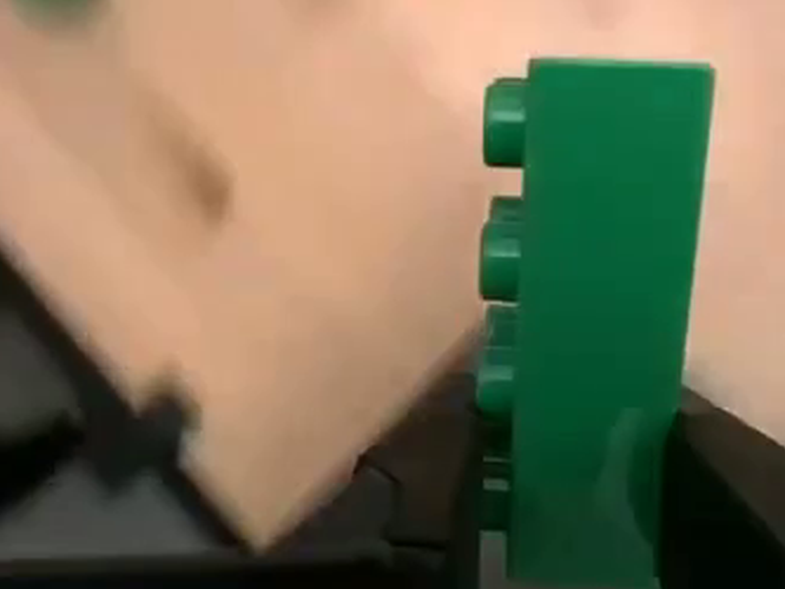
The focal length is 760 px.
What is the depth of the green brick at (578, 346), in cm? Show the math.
True size ≈ 6.2 cm
Edge pixels: (559, 584), (601, 60)
Size in the image = √((601 − 559)² + (584 − 60)²) = 526 px
Distance = focal length × true size ÷ size in the image = 760 × 6.2 ÷ 526 = 9.0 cm
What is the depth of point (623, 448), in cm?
9.0
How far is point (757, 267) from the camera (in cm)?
30.4
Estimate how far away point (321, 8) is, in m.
0.300
